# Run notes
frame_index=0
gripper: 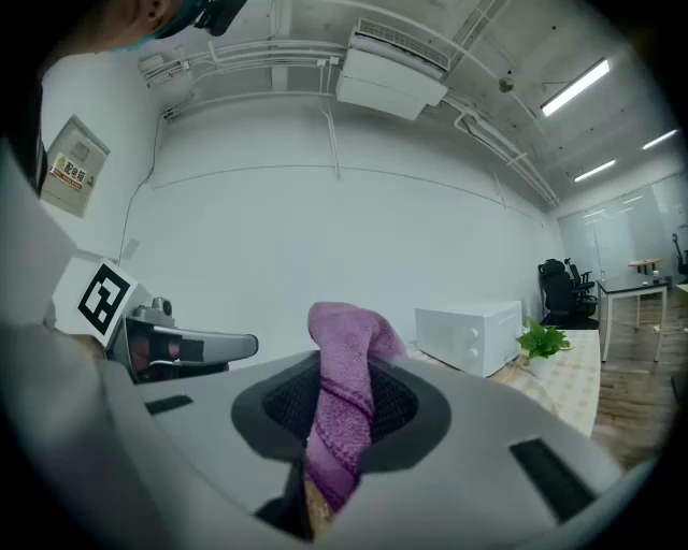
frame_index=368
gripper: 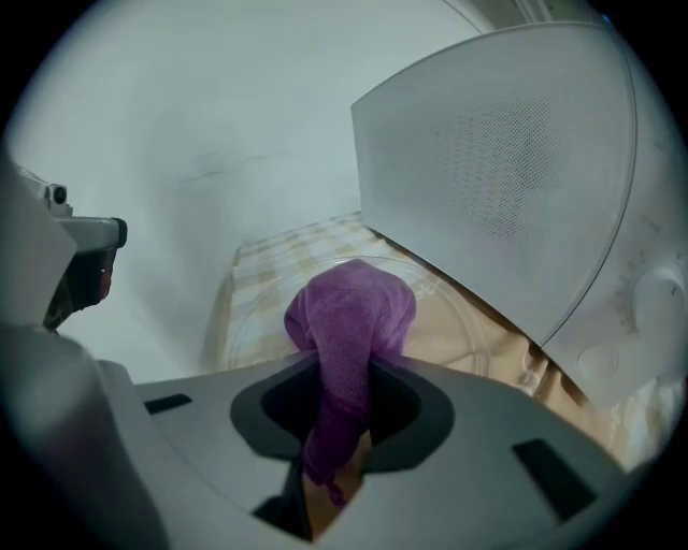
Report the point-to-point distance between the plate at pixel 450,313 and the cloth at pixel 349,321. 119 millimetres.
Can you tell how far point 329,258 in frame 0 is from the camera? 1071 millimetres.
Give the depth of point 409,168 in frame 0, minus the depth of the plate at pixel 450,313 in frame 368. 1213 millimetres.
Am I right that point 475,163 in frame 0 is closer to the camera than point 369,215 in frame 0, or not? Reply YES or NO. NO.
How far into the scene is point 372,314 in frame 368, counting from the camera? 104 millimetres.
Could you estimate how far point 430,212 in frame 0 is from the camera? 1349 millimetres.
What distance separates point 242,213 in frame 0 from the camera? 967 millimetres.
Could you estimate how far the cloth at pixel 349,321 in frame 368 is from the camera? 100 millimetres.
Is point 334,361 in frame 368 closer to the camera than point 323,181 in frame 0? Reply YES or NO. YES.
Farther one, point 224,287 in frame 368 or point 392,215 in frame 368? Point 224,287 in frame 368.
